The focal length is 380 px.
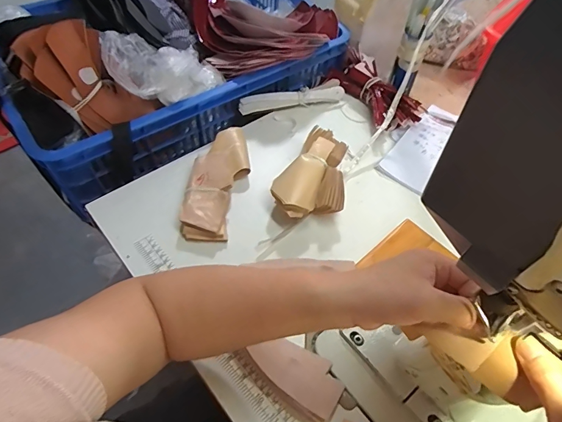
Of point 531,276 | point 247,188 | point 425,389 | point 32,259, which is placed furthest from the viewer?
point 32,259

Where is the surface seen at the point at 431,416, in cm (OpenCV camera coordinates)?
(15.8, 21.6, 40.3)

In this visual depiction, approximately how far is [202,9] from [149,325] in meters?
0.60

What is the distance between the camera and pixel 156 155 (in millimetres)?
647

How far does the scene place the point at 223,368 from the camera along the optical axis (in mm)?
429

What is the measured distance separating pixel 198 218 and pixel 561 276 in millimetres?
422

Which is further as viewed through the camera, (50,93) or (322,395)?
(50,93)

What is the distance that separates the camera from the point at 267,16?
2.190ft

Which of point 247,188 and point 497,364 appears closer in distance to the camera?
point 497,364

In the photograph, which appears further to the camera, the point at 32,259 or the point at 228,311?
the point at 32,259

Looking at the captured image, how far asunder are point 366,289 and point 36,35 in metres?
0.52

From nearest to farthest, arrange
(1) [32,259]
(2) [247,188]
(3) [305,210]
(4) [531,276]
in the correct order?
(4) [531,276] → (3) [305,210] → (2) [247,188] → (1) [32,259]

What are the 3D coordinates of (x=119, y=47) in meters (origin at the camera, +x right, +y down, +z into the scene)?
(-0.232, -0.235, 0.552)

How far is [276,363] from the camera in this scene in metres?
0.43

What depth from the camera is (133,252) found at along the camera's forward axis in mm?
503

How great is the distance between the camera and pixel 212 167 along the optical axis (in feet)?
1.85

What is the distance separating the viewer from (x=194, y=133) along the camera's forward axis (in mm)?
671

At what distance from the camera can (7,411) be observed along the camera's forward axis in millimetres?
214

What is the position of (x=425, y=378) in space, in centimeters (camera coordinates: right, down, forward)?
(15.7, 18.2, 41.6)

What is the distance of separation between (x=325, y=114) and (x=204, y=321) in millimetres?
474

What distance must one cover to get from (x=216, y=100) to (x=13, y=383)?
0.50 m

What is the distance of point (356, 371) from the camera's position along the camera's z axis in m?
0.43

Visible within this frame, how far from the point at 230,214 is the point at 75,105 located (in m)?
0.27
